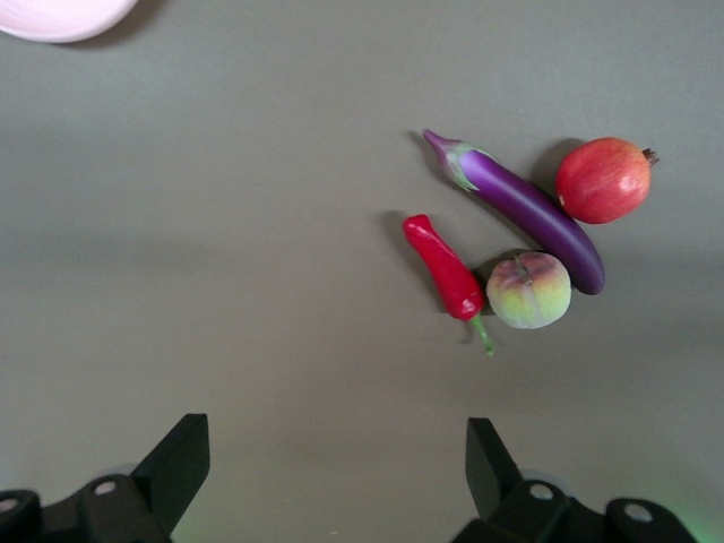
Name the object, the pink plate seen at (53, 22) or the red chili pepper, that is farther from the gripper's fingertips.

the pink plate

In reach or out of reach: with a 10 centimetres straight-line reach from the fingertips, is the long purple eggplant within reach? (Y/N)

N

